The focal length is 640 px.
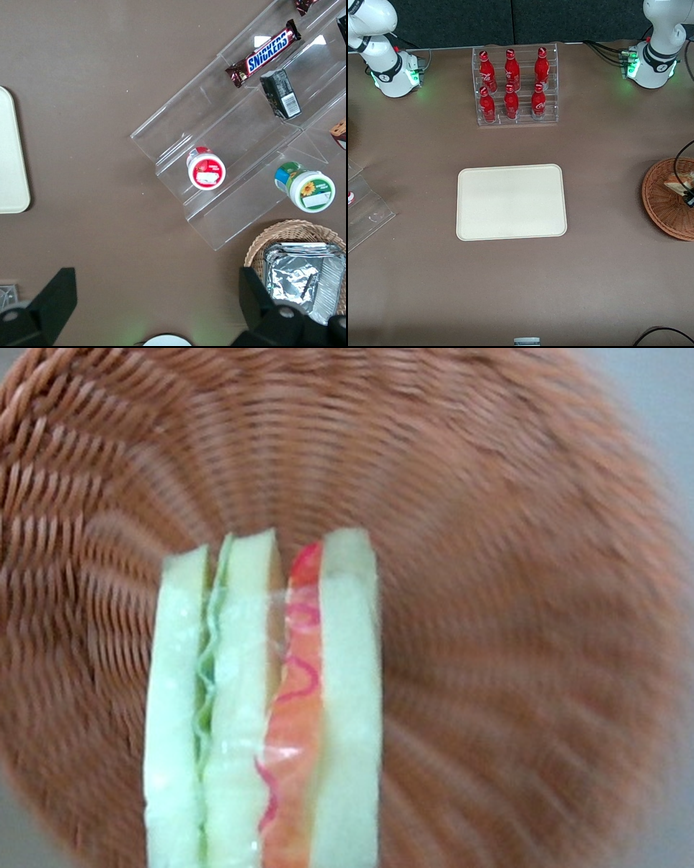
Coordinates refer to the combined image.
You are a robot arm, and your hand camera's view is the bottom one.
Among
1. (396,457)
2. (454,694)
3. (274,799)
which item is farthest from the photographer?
(454,694)

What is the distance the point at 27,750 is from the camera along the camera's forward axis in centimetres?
29.1

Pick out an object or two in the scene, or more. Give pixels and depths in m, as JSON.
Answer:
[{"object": "round reddish-brown wicker basket", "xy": [484, 575], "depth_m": 0.267}, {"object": "triangular white-bread sandwich", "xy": [266, 759], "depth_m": 0.120}]

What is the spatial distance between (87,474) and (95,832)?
168mm

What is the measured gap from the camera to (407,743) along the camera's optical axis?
29.4 centimetres

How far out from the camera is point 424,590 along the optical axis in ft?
0.90

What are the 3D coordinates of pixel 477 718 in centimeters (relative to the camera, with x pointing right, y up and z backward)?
(5.8, -4.9, -28.4)

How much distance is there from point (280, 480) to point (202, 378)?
5.0 cm

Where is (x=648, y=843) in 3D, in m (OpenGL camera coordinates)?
(0.136, -0.106, -0.287)

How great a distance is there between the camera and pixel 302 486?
0.27m

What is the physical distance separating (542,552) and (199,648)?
170 mm

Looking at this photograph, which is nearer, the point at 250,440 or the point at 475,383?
the point at 475,383

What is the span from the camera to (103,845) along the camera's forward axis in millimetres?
297

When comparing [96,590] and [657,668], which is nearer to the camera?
[657,668]

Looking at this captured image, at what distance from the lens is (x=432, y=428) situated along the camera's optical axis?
25.5 centimetres

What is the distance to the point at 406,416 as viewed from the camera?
256mm

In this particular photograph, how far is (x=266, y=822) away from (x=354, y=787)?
1.8cm

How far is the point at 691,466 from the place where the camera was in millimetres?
249
